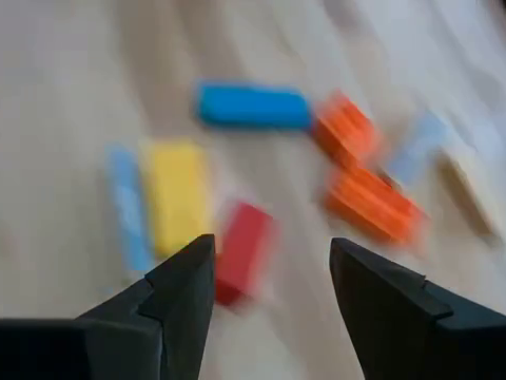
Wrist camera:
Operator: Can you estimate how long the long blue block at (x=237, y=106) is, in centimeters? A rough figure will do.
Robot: 8 centimeters
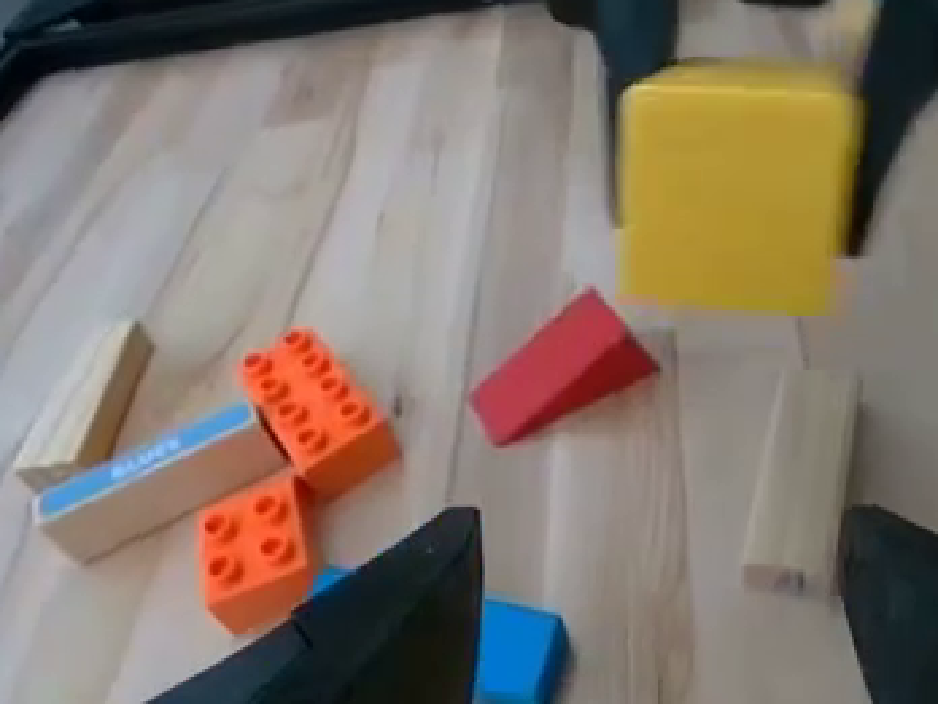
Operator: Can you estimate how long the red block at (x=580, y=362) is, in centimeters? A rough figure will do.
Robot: 6 centimeters
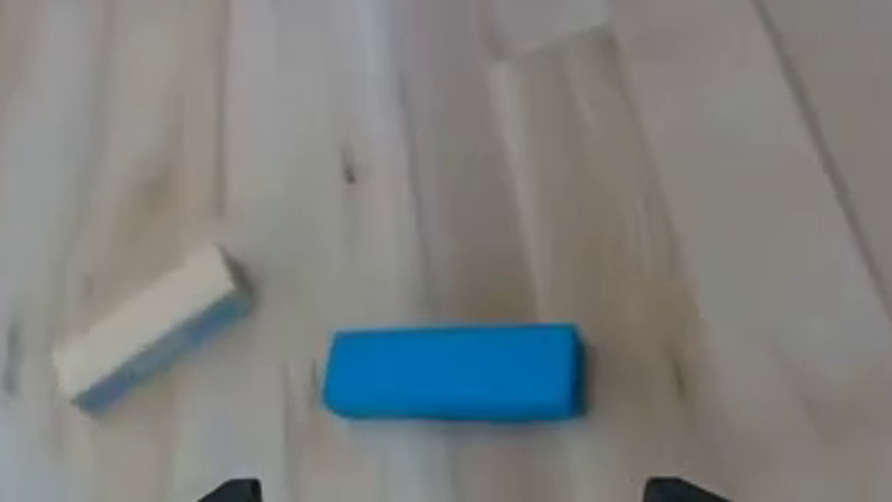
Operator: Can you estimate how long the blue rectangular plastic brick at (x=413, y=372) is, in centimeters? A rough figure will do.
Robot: 8 centimeters
